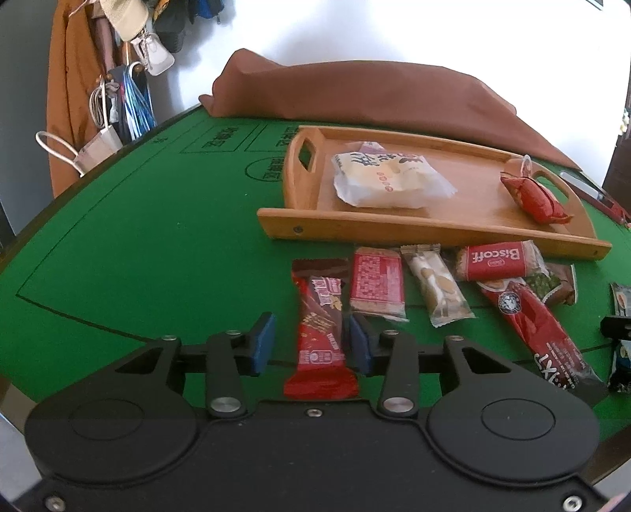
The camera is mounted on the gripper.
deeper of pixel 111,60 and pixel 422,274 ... pixel 111,60
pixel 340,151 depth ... 0.380 metres
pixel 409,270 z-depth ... 0.212 metres
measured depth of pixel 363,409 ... 0.060 metres
